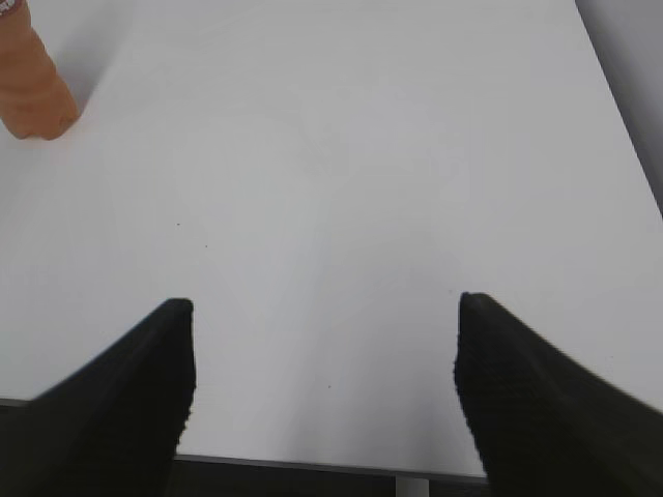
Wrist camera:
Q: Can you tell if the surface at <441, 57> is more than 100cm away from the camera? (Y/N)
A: N
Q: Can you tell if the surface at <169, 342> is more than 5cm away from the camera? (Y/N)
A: Y
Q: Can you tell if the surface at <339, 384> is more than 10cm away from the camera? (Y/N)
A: Y
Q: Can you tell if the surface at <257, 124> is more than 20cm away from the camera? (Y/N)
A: Y
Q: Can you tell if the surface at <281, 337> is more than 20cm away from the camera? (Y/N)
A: Y
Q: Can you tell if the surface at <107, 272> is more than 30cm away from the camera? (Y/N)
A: Y
